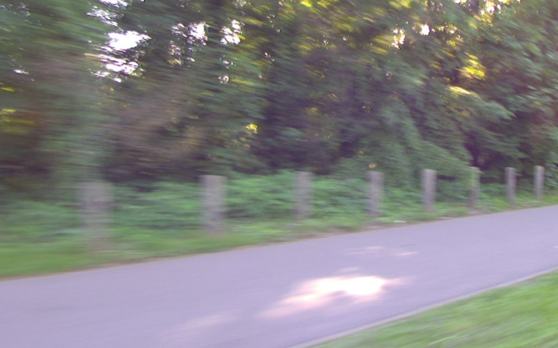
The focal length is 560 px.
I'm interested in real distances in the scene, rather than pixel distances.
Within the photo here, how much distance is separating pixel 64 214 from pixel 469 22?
10.0 metres

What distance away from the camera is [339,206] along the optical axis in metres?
10.5

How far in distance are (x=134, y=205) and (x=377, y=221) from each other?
4128 mm

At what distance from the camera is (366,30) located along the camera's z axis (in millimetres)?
13783

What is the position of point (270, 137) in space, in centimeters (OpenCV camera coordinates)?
(-20, -96, 1536)

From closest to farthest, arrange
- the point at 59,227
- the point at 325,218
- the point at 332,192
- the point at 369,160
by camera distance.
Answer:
the point at 59,227 → the point at 325,218 → the point at 332,192 → the point at 369,160

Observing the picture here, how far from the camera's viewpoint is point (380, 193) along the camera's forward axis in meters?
11.3

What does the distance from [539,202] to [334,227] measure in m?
6.67

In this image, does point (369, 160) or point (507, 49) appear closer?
point (369, 160)

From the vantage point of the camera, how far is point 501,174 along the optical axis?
15909mm

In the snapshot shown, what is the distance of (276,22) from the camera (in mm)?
13600

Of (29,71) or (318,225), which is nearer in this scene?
(29,71)

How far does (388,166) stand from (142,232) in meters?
6.65

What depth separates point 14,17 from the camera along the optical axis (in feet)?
25.4

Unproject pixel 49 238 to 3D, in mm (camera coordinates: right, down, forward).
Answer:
(-2862, 775, 7223)

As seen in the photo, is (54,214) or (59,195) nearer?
(54,214)

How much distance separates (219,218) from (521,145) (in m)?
9.70

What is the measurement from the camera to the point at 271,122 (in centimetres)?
1527

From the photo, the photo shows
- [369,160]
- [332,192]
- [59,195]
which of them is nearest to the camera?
[59,195]

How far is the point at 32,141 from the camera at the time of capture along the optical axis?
29.2ft

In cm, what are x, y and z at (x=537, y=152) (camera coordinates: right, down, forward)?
(760, -62, 1612)

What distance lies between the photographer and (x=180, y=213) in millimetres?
8366

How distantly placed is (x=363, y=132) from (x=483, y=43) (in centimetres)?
590
